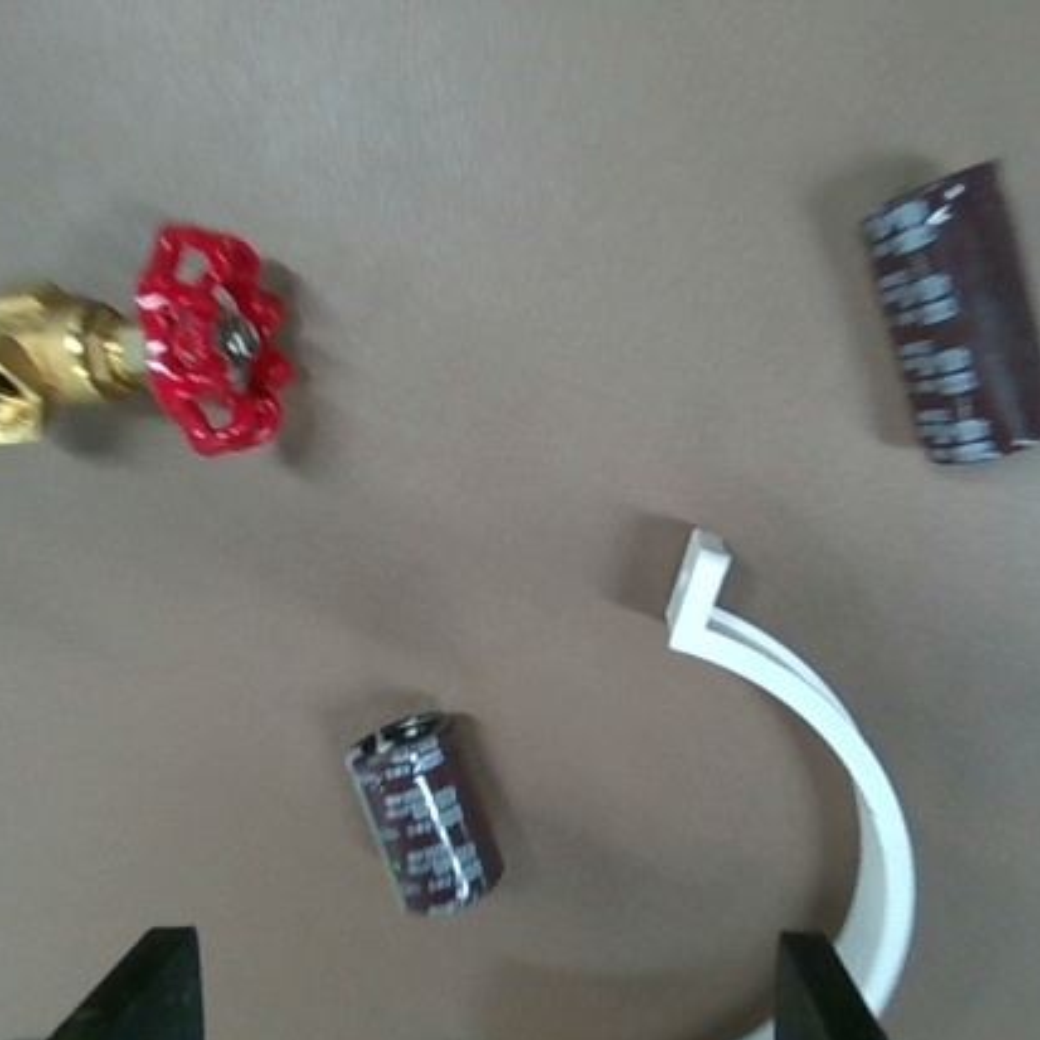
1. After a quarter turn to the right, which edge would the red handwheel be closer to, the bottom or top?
top
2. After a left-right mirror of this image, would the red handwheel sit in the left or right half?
right
